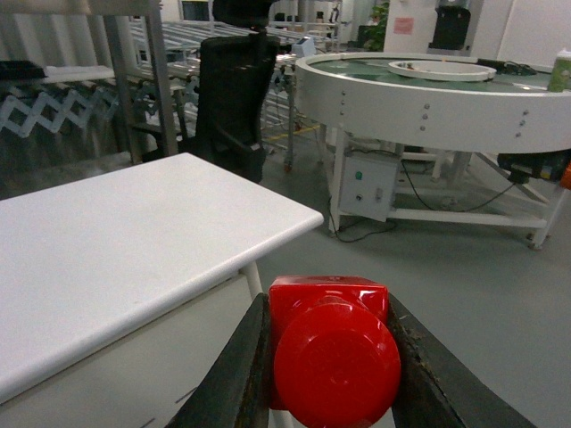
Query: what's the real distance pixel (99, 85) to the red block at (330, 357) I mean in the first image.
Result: 2007 millimetres
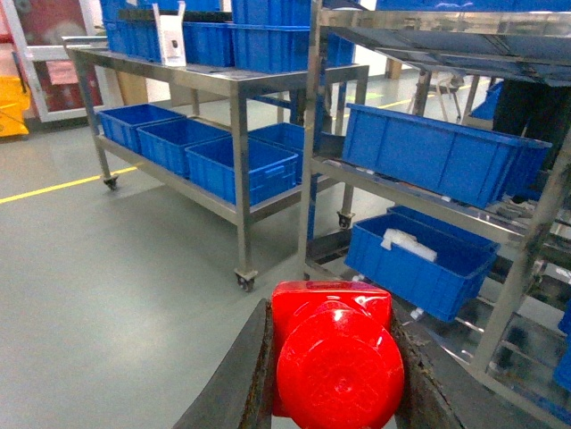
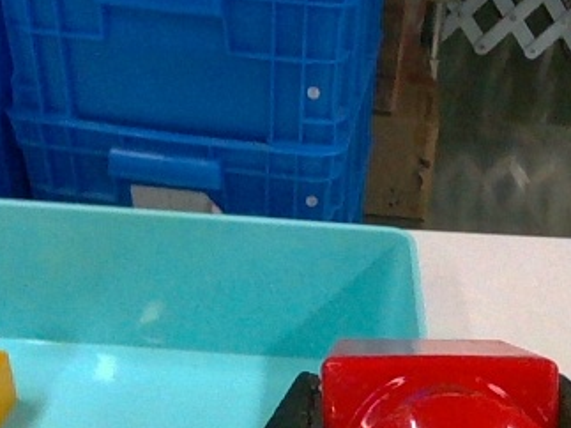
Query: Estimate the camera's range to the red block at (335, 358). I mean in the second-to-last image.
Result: 73 millimetres
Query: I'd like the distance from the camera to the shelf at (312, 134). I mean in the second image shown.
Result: 1129 millimetres
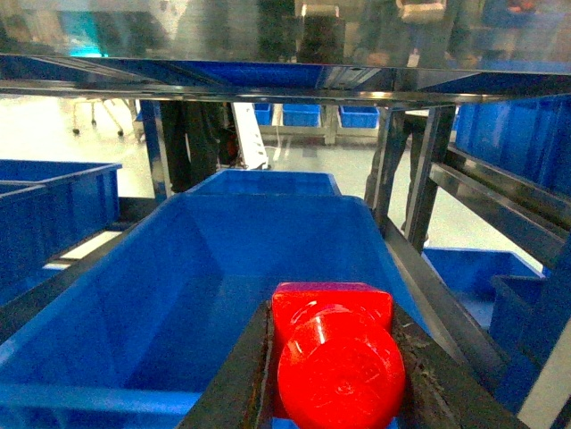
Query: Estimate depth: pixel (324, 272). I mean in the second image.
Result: 1328 millimetres
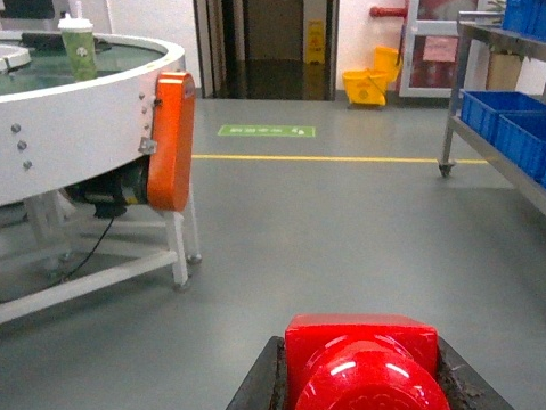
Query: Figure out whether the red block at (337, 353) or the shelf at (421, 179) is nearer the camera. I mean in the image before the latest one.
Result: the red block
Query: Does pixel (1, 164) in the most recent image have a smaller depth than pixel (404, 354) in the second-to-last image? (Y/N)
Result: N
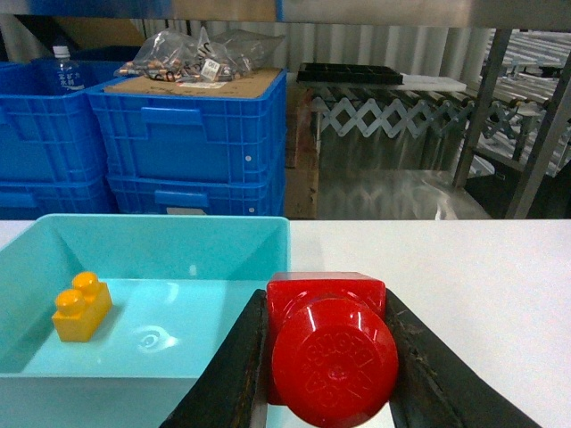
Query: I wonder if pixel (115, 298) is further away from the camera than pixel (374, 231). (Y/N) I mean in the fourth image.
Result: N
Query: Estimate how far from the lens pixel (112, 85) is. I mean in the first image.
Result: 1746 millimetres
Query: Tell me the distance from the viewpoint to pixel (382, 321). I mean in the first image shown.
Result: 89 millimetres
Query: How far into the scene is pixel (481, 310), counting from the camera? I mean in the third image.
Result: 520 millimetres
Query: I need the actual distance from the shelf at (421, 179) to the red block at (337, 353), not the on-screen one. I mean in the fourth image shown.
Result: 983 millimetres
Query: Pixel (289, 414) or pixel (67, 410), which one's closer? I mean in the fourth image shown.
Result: pixel (289, 414)
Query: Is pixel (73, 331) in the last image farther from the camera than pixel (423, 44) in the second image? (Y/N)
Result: N
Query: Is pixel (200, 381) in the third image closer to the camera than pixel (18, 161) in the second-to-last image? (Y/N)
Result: Y
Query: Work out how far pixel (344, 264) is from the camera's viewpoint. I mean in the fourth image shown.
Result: 644 millimetres
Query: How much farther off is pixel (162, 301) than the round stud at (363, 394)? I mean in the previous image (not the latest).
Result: 1730 millimetres
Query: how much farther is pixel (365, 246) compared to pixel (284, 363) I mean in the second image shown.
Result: 1217 millimetres
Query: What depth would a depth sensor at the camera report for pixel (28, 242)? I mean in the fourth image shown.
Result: 725 millimetres
